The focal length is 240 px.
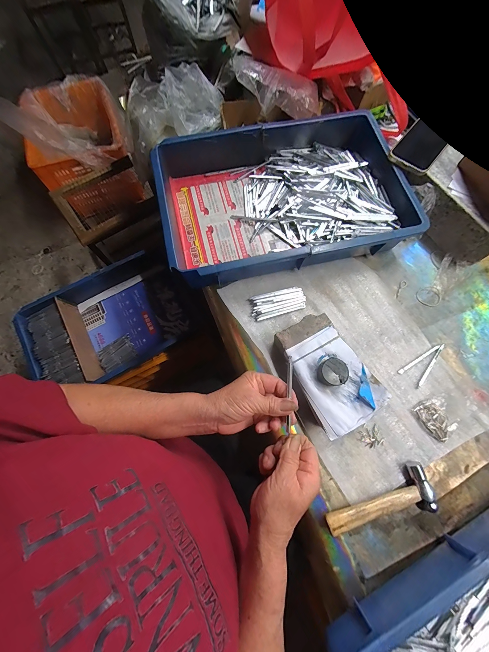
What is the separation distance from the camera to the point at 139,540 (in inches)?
7.56

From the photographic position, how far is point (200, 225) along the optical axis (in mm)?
474

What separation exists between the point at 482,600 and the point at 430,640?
0.077m

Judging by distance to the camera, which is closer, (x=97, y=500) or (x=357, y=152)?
(x=97, y=500)

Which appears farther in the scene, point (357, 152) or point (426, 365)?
point (357, 152)

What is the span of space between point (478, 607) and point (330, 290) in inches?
17.25

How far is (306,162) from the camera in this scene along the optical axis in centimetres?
48.7

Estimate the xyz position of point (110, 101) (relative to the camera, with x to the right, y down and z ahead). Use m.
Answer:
(-0.503, -0.844, 0.921)

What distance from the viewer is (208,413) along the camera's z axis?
0.954 ft

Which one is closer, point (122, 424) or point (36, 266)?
point (122, 424)

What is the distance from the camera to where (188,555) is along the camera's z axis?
0.213 m

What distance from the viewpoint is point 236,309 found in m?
0.427

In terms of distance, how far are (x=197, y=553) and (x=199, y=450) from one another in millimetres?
135

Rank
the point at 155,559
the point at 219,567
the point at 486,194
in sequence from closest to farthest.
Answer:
the point at 155,559, the point at 219,567, the point at 486,194

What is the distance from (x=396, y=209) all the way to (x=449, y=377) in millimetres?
303

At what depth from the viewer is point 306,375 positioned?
36.1 centimetres

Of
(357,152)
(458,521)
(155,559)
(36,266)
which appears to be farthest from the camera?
(36,266)

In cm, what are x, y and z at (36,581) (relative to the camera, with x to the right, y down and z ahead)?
(-11.8, 14.5, 13.9)

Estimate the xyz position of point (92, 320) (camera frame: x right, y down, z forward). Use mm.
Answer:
(-432, -15, 695)

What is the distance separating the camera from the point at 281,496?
24.5 centimetres

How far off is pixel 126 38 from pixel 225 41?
126.6 cm

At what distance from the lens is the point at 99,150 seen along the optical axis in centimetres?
83.4

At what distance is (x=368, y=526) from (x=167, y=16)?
0.950m
